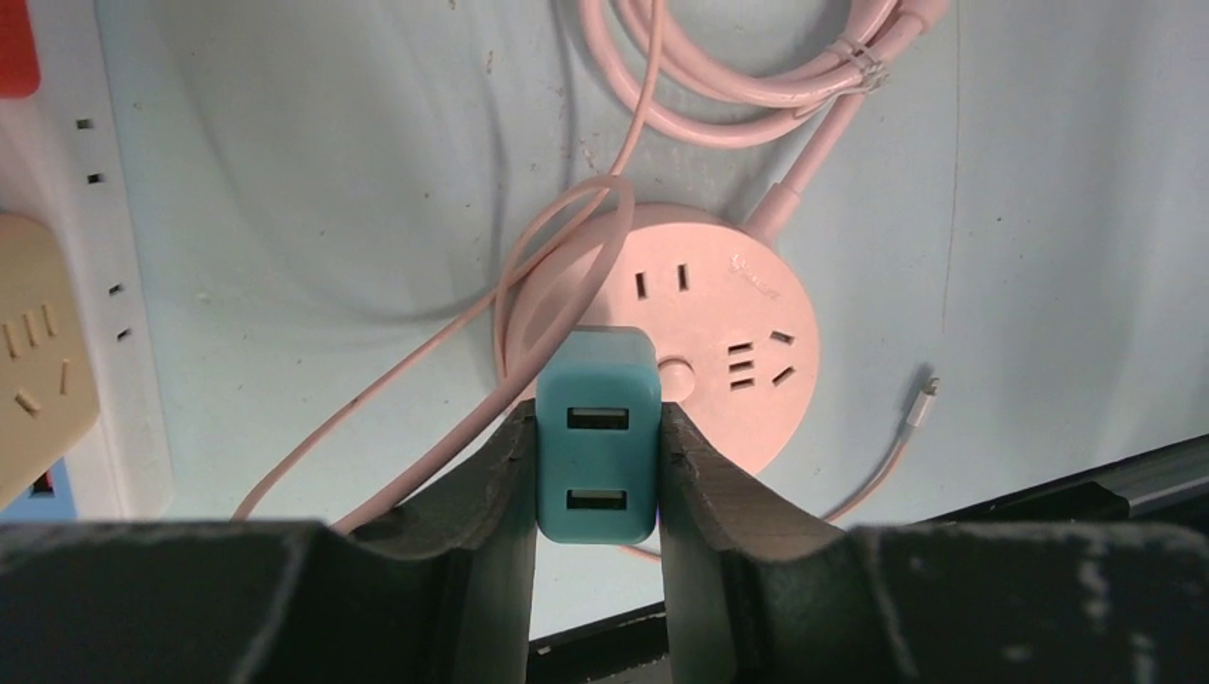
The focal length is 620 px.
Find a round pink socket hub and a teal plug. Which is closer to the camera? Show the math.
Round pink socket hub: pixel (703, 288), depth ≈ 18.3 cm
Teal plug: pixel (598, 381), depth ≈ 12.4 cm
Compare the depths: 12.4 < 18.3
Closer: teal plug
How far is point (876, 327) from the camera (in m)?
0.235
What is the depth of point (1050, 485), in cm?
28.9
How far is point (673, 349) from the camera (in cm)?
18.9
